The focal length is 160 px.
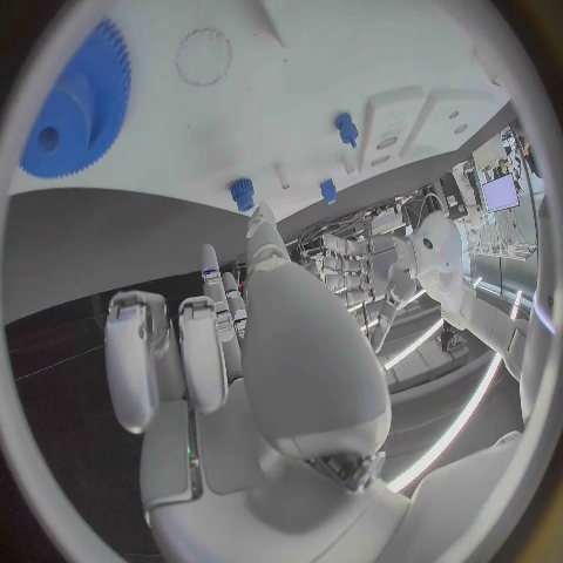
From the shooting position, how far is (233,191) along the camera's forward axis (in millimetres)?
129

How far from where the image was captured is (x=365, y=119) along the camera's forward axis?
0.089m

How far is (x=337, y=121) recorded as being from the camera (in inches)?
3.53

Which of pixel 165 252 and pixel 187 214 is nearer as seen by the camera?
pixel 187 214

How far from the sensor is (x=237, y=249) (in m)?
0.409

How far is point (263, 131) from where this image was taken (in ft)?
0.283

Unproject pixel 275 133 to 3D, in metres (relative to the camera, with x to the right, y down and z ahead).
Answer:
(-0.001, -0.082, 0.090)

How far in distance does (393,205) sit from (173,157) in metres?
0.664

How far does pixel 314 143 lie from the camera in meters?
0.113

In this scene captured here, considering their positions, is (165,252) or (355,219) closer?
(165,252)

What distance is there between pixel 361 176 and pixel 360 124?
119mm

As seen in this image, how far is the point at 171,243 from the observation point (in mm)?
200

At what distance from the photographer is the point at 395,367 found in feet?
9.254

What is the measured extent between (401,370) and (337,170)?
408.3 cm

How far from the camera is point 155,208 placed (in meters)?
0.112

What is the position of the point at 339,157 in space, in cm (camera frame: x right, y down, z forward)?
(6.7, -10.5, 14.0)

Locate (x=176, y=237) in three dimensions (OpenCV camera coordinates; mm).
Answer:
(-137, -49, 189)

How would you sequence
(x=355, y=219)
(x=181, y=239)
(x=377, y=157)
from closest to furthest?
(x=377, y=157), (x=181, y=239), (x=355, y=219)

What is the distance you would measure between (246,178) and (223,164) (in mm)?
31

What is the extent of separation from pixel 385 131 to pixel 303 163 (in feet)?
0.270

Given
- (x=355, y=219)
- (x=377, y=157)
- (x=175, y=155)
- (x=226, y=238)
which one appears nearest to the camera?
(x=175, y=155)

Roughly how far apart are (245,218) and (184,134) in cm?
16.7

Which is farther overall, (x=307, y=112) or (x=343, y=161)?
(x=343, y=161)
